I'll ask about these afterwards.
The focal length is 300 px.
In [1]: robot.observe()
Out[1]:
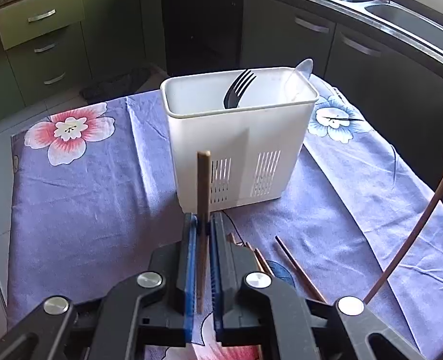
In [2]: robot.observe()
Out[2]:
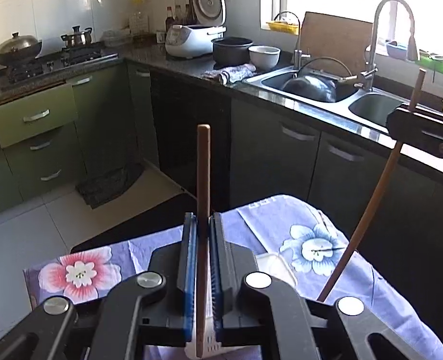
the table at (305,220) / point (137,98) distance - 56.4 inches.
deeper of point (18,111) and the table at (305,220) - Point (18,111).
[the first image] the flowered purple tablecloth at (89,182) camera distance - 15.2 inches.
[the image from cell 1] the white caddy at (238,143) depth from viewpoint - 11.0 inches.
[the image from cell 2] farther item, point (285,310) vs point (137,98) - Point (137,98).
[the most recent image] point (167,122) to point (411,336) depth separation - 46.4 inches.
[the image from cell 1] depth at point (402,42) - 24.3 inches.
